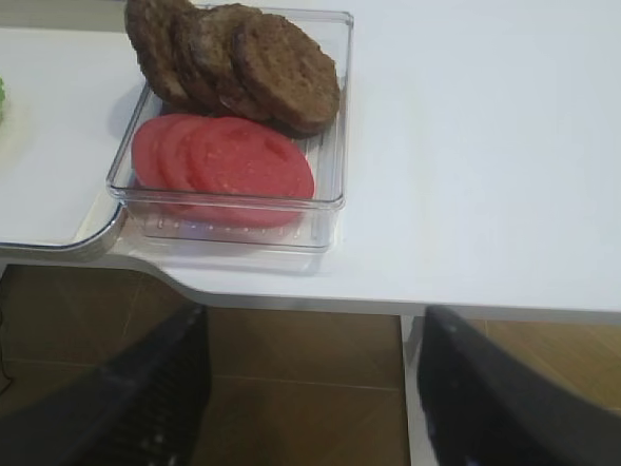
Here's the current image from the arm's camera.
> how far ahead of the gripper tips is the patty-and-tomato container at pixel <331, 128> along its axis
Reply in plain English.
For the fingertips to be even with the patty-and-tomato container at pixel <331, 128>, the arm must advance 278 mm.
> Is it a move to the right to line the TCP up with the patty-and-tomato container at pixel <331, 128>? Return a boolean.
True
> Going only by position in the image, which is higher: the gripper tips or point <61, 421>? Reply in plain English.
The gripper tips are higher in the image.
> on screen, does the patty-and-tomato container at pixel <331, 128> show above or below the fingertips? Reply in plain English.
In the frame, the patty-and-tomato container at pixel <331, 128> is above the fingertips.
